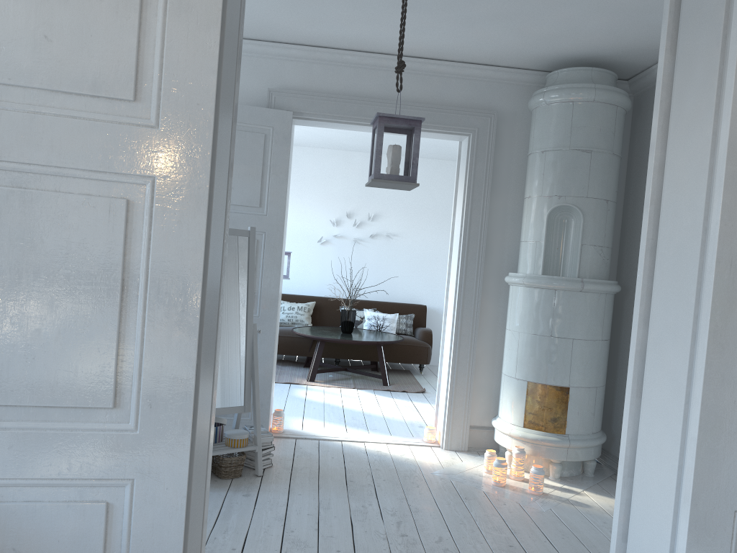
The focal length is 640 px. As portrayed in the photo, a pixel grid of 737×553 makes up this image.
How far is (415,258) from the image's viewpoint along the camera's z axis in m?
8.70

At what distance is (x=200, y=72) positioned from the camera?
4.93 ft

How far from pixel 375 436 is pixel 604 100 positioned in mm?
2877

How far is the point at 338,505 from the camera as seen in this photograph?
348 centimetres

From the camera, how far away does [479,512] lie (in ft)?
11.6

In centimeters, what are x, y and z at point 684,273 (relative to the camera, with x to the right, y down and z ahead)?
(87, -4, 176)

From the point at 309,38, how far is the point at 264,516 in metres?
3.05

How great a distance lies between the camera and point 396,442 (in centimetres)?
478

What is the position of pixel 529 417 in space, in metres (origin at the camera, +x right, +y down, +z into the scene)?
(1.07, 0.86, 4.26)

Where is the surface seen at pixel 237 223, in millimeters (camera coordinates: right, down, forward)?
(-911, -451, 4451)

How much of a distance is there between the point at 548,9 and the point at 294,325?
5.36 meters

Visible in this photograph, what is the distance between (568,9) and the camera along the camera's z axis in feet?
11.5

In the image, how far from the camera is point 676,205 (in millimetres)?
1833

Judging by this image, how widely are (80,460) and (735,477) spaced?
5.34 feet

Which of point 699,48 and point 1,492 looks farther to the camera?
point 699,48

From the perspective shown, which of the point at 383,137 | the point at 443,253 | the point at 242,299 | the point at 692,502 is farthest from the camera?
the point at 443,253

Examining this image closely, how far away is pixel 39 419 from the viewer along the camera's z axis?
4.83ft

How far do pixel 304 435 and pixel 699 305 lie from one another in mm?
3498

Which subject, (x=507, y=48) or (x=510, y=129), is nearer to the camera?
(x=507, y=48)

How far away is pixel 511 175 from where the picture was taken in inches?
186

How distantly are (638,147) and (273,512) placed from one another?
11.6 ft

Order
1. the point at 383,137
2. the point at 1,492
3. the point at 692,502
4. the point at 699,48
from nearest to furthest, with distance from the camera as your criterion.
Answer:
1. the point at 1,492
2. the point at 692,502
3. the point at 699,48
4. the point at 383,137

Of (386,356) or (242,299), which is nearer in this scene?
(242,299)
